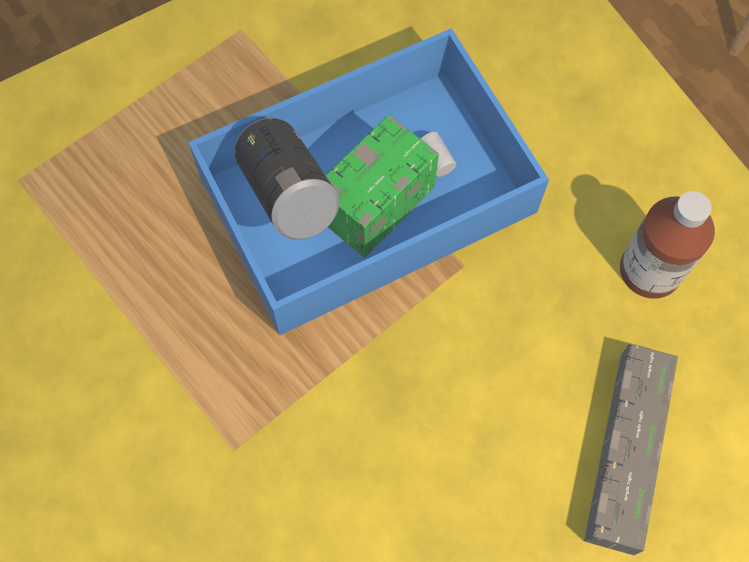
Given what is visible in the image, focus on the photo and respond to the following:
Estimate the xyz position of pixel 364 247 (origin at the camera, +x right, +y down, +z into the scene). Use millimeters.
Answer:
(-10, -33, 1011)

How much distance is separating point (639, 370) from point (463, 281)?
197mm

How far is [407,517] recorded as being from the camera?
3.101 feet

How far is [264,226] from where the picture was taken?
1050 millimetres

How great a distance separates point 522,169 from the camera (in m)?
1.028

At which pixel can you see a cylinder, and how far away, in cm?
[444, 154], 105.4 cm

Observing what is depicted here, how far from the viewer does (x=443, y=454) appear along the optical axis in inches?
38.06

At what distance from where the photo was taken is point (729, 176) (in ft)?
3.537

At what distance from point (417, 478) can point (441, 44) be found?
451mm

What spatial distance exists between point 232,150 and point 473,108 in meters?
0.262

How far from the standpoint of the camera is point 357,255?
3.406 ft

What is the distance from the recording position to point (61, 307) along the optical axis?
3.346 ft

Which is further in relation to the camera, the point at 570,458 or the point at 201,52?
the point at 201,52

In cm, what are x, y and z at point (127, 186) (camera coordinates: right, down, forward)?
(-26.3, -10.1, 106.9)

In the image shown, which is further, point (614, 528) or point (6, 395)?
point (6, 395)

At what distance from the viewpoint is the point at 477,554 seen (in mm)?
933

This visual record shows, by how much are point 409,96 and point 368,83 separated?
2.63 inches

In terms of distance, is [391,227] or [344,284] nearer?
[344,284]
